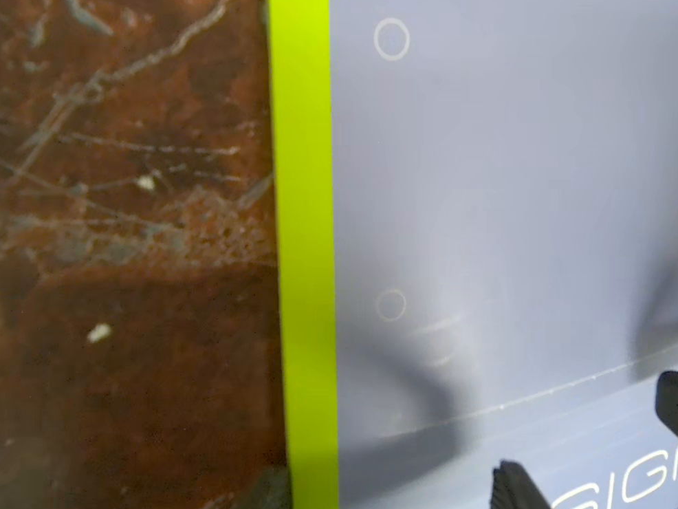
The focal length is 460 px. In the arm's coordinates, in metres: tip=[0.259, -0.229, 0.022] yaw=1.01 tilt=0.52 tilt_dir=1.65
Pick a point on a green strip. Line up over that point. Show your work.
Green strip: at (303, 174)
Going straight down, the gripper lands at: (378, 465)
Offset right in the image: about -0.014 m
Offset up in the image: about 0.060 m
Image right, in the arm's axes = (cos(yaw), sin(yaw)) = (cos(1.01), sin(1.01)) = (0.532, 0.847)
Image up, in the arm's axes = (-sin(yaw), cos(yaw)) = (-0.847, 0.532)
Move = offset right * image right + offset up * image up = -0.014 * (0.532, 0.847) + 0.060 * (-0.847, 0.532) = (-0.058, 0.020) m
Goal = tip + move = (0.259, -0.229) + (-0.058, 0.020) = (0.201, -0.209) m
Distance to move = sqrt((-0.058)^2 + 0.020^2) = 0.061 m
Already lined up (within 0.02 m)? 0.061 >= 0.02, so no
